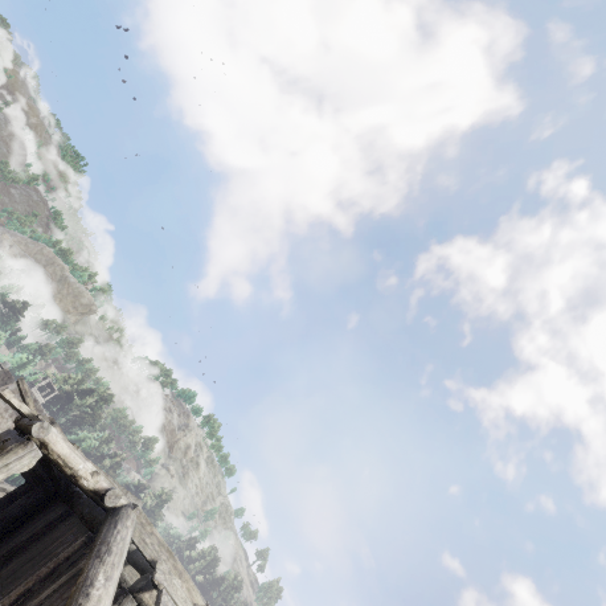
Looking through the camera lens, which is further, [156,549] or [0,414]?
[0,414]

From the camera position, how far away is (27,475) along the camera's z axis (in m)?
13.2

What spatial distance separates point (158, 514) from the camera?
64.0 m

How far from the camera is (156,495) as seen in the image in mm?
66009

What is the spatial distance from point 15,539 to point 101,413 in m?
73.1

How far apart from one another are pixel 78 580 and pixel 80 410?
7867 cm

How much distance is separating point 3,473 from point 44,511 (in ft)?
14.9

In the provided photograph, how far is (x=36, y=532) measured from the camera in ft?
31.4

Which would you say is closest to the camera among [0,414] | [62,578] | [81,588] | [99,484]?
[81,588]

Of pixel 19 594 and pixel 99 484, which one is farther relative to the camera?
pixel 99 484

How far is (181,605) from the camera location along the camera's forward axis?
827 cm

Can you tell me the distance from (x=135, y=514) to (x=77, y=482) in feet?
4.15

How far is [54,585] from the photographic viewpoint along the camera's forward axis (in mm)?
7059

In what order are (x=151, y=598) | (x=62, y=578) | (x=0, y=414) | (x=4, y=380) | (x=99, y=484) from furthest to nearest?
(x=4, y=380)
(x=0, y=414)
(x=151, y=598)
(x=99, y=484)
(x=62, y=578)

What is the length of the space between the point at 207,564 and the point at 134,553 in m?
78.4

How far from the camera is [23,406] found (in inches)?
335

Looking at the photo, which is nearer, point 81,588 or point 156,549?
point 81,588

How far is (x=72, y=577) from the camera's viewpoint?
279 inches

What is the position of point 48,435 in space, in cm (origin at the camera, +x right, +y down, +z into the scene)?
(-470, 250, 811)

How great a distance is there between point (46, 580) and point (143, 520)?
170cm

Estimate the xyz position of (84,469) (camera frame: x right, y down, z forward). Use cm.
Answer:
(-418, 322, 834)

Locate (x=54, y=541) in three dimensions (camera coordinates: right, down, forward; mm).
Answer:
(-5019, 4889, 8839)

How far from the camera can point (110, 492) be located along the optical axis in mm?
8328
